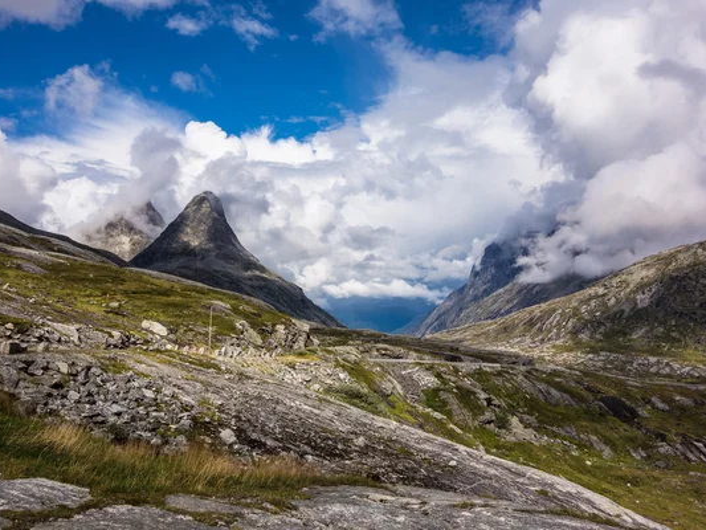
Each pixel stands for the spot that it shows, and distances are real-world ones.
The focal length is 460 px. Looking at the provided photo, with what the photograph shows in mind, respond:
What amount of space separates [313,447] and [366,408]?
32676 millimetres

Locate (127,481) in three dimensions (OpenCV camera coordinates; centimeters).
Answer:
(-682, 657, 1366)

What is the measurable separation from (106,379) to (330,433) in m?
15.2

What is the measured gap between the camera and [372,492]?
19.2 m

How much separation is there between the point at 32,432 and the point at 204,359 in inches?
1262

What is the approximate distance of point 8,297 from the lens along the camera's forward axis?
65.4 m

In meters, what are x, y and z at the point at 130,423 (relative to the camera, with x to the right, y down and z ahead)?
(-11.00, 7.84, 22.28)

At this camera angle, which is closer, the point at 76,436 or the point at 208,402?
the point at 76,436

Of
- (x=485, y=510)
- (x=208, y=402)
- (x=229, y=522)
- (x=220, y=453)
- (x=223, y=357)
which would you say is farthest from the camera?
(x=223, y=357)

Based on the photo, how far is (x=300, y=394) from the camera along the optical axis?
146 ft

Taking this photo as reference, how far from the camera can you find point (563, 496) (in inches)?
1394

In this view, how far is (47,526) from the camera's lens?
8.84 meters

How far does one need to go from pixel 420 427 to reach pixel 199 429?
53.9m

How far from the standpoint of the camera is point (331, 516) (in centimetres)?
1411

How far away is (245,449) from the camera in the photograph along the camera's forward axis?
77.6 ft

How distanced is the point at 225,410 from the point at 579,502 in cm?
2733

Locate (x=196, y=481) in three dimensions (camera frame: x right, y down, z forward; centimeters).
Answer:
(-517, 717, 1496)

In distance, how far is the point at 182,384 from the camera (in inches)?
1303

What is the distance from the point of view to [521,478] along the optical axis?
3607cm

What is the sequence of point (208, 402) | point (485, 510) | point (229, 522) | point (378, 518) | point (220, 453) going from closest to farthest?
1. point (229, 522)
2. point (378, 518)
3. point (485, 510)
4. point (220, 453)
5. point (208, 402)

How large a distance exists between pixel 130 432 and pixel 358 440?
16.4 meters

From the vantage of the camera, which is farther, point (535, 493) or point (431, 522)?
point (535, 493)

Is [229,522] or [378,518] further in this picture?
[378,518]
